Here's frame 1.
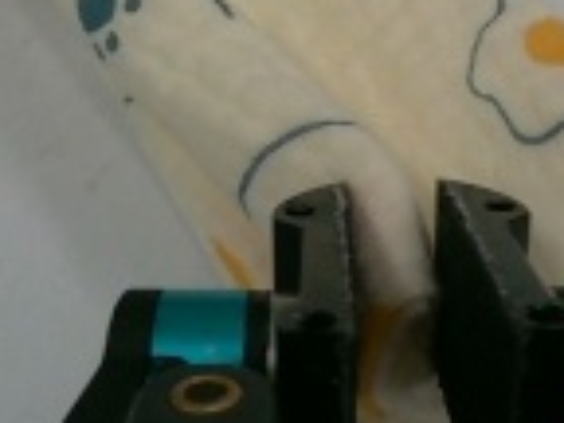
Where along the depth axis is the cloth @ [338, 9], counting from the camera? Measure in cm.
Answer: 14.6 cm
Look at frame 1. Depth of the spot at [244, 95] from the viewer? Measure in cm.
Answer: 12.2 cm
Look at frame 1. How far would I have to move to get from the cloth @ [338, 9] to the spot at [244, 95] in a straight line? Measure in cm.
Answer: 3.4 cm
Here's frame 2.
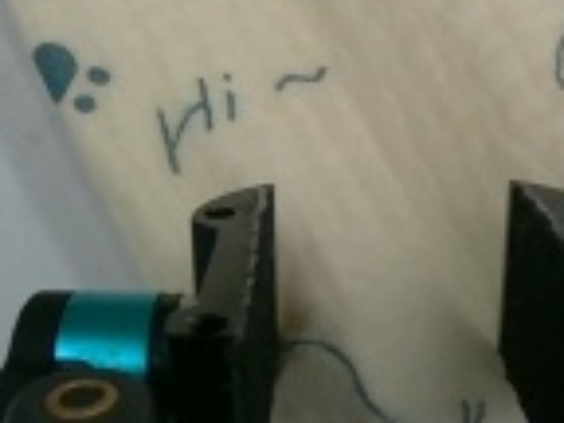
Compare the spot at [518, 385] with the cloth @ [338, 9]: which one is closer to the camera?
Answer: The spot at [518, 385]
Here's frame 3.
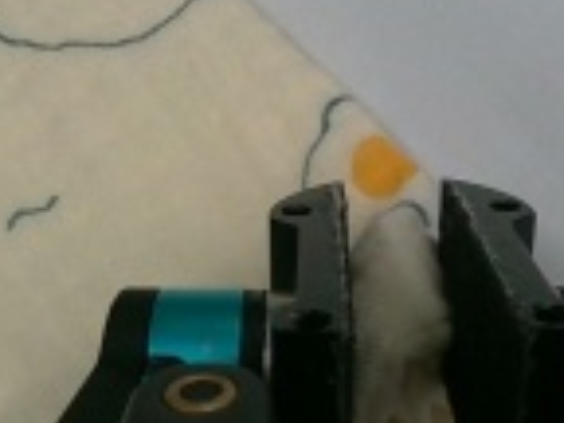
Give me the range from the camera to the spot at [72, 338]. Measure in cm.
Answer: 10.1 cm
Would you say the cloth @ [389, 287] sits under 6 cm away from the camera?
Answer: Nope
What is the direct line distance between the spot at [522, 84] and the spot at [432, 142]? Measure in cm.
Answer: 1.6 cm
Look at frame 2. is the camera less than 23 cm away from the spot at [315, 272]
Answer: Yep
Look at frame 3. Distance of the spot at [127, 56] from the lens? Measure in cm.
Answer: 12.6 cm
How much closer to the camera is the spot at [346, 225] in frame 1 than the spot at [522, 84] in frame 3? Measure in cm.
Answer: 2.9 cm
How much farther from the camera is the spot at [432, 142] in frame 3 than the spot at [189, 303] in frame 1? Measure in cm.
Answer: 4.2 cm
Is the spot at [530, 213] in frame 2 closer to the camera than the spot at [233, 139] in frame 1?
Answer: Yep
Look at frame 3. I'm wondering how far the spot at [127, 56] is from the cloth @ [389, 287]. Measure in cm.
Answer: 5.6 cm
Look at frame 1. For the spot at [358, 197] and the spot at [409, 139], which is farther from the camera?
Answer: The spot at [409, 139]
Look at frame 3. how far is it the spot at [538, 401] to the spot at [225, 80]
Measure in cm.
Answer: 6.5 cm
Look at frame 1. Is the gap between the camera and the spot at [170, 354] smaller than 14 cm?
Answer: Yep
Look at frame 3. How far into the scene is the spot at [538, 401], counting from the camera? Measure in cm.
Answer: 7.2 cm
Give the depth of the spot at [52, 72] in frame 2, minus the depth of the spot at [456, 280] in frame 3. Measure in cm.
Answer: 5.1 cm
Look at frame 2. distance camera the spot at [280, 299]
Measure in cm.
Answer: 10.7 cm
